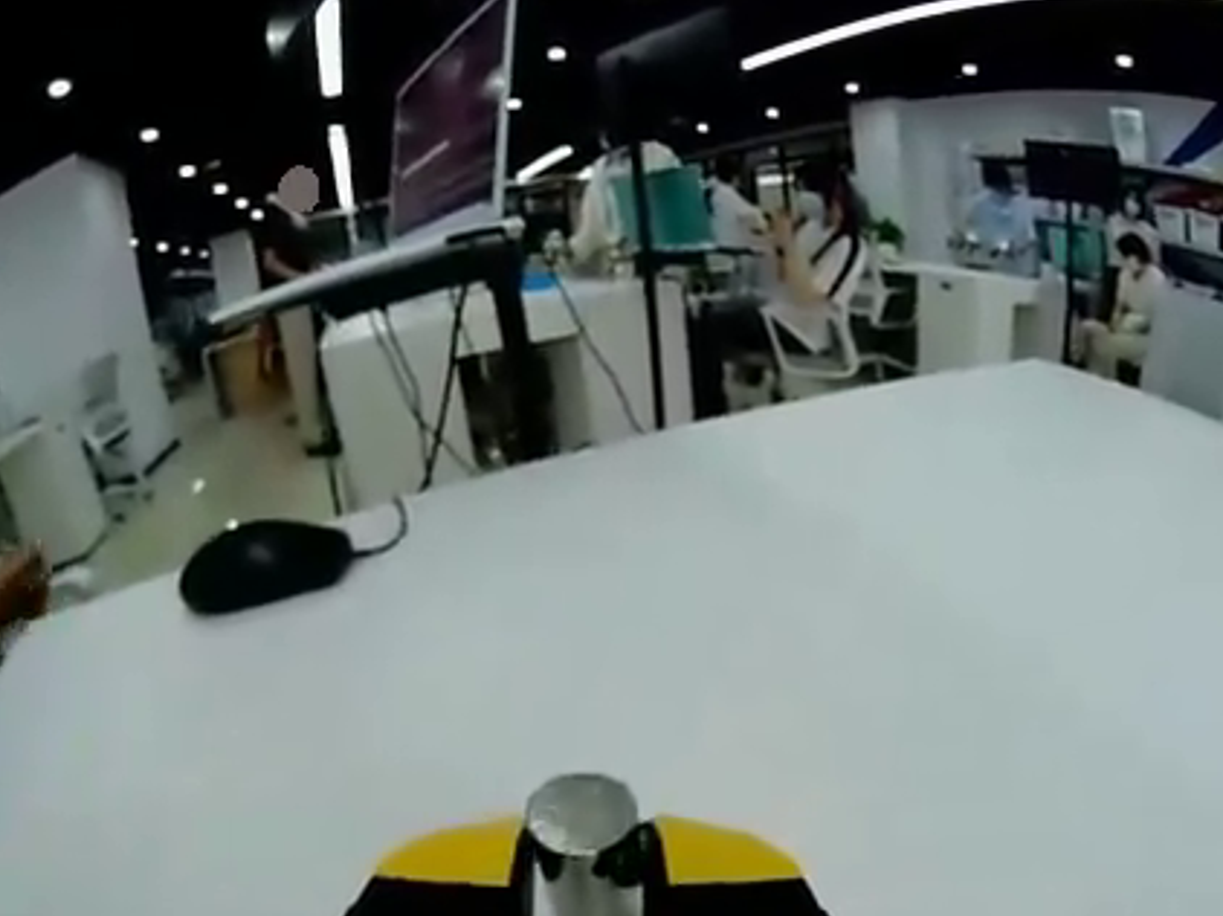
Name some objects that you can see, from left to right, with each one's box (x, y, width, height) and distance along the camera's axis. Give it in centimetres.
- white office chair: [78, 354, 73, 165]; 279.4 cm
- black computer mouse: [180, 519, 176, 96]; 30.5 cm
- white desk: [322, 275, 371, 232]; 168.1 cm
- white office chair: [759, 249, 113, 148]; 197.8 cm
- white office chair: [849, 243, 67, 131]; 301.2 cm
- white desk: [884, 261, 180, 113]; 252.7 cm

